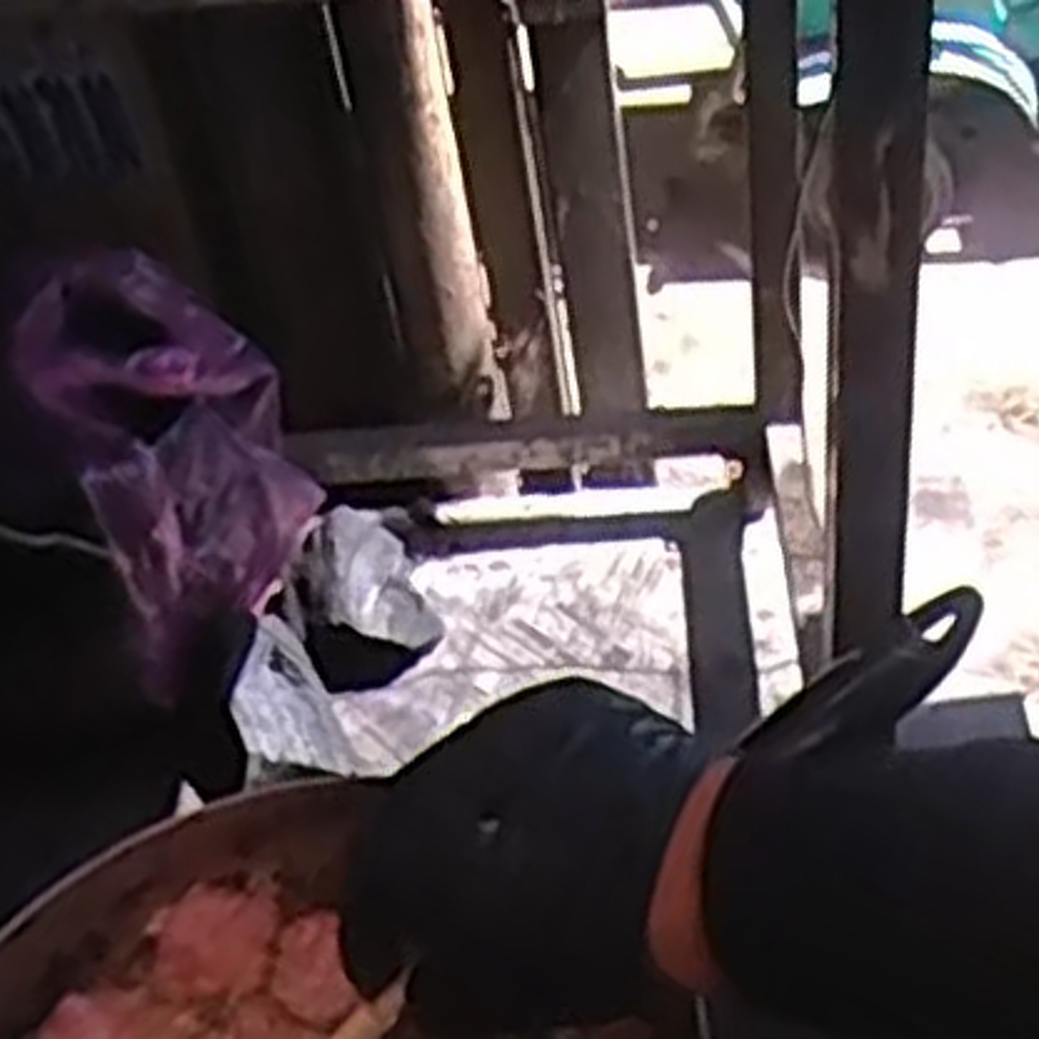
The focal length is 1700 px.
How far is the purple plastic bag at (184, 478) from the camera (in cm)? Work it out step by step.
Opposite edges: (91, 251), (248, 615)
True span: about 22.9 cm
Apparent span = sqrt((248 - 91)^2 + (615 - 251)^2) = 396 px
Distance = focal length * true span / apparent span = 1700 * 22.9 / 396 = 98.3 cm
